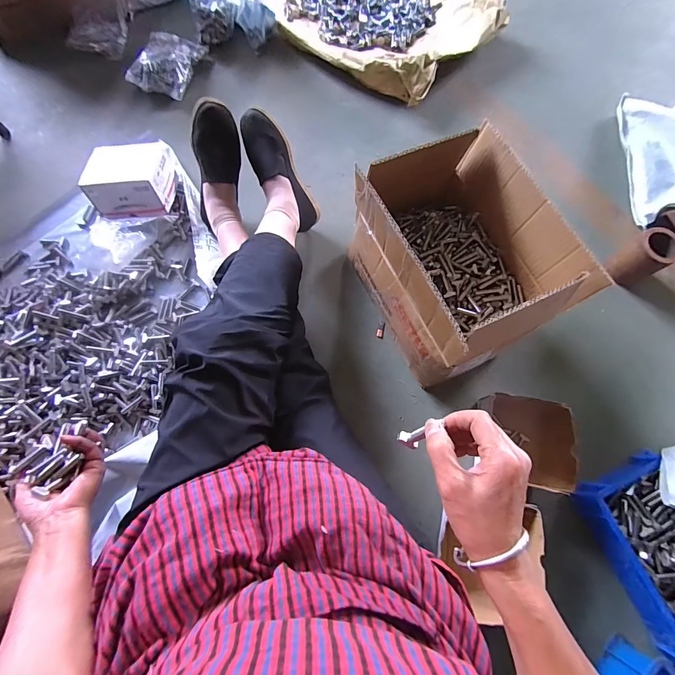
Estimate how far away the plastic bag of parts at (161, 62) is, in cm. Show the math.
Edge pixels: (180, 37), (148, 93)
Physical size ≈ 17.3 cm
Size in the image = sqrt((180 - 148)^2 + (93 - 37)^2) = 64 px
Focal length ≈ 350 px
Distance from the camera = focal length * physical size / size in the image = 350 * 17.3 / 64 = 94.6 cm
